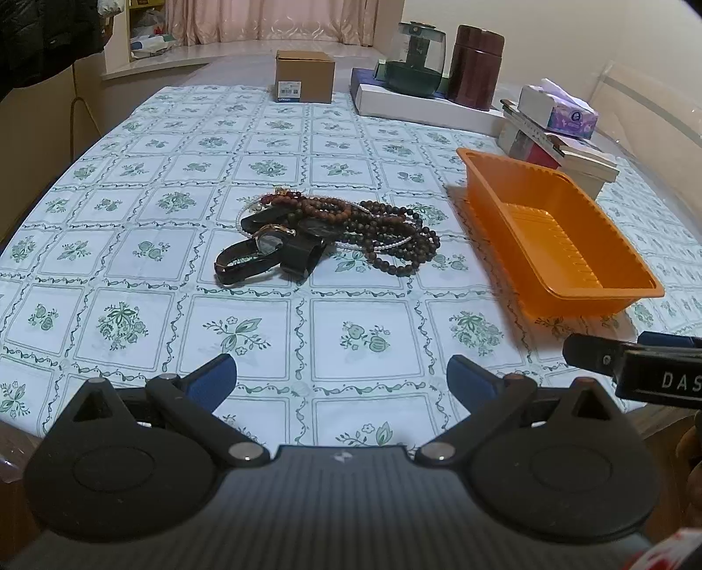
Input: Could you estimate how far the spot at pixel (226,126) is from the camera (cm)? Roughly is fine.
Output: 50 centimeters
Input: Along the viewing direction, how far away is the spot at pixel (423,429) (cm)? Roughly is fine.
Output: 20 centimeters
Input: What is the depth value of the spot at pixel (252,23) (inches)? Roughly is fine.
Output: 61 inches
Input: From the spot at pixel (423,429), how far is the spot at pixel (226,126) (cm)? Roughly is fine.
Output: 53 centimeters
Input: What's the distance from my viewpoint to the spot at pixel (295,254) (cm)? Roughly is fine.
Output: 26 centimeters
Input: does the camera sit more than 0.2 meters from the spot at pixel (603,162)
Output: Yes
